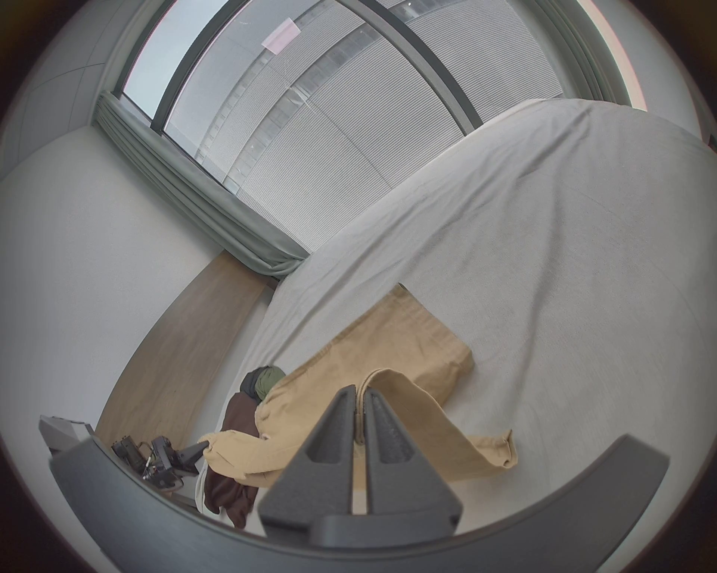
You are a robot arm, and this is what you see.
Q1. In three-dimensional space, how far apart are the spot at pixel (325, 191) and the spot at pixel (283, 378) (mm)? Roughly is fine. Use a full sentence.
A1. The Euclidean distance from the spot at pixel (325, 191) to the spot at pixel (283, 378) measures 1066 mm.

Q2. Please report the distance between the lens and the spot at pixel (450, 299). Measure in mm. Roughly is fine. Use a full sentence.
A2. The spot at pixel (450, 299) appears at a camera distance of 290 mm.

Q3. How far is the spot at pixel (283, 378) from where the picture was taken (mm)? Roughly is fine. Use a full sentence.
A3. In camera coordinates, the spot at pixel (283, 378) has a depth of 446 mm.

